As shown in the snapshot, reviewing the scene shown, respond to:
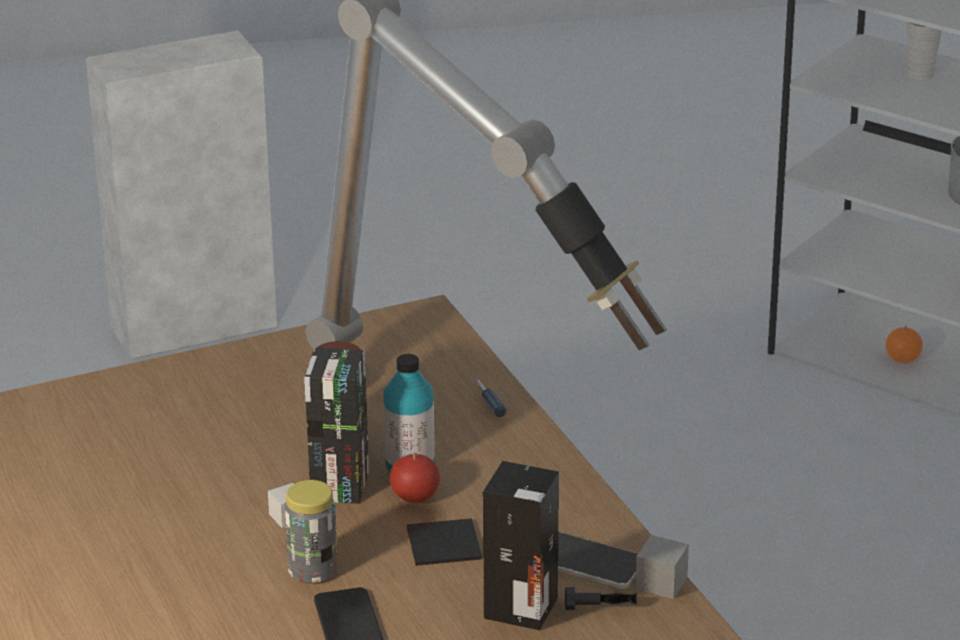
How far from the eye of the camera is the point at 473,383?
3.667 meters

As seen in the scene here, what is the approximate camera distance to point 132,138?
15.971ft

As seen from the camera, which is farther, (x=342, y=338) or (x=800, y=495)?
(x=800, y=495)

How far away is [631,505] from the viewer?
4641 mm

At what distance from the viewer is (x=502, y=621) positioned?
3.173 metres

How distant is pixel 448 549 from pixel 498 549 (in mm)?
193

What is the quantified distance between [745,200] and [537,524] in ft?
8.831

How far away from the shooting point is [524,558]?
3114 millimetres

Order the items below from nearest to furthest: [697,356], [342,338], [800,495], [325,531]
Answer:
[325,531]
[342,338]
[800,495]
[697,356]

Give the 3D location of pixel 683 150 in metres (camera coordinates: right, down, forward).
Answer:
(0.469, -0.390, 5.890)

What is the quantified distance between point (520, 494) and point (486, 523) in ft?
0.205

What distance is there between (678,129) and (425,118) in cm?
59.8

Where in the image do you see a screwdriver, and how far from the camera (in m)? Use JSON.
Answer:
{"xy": [492, 401], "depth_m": 3.592}

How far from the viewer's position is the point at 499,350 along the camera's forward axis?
201.54 inches

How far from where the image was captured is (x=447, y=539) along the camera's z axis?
3.322 metres

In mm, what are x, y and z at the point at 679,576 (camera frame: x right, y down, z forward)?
(251, 323, 3220)

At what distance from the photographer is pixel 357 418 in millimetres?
3346

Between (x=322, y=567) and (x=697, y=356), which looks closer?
(x=322, y=567)

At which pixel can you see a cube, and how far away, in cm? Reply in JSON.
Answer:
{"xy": [662, 566], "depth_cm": 319.9}
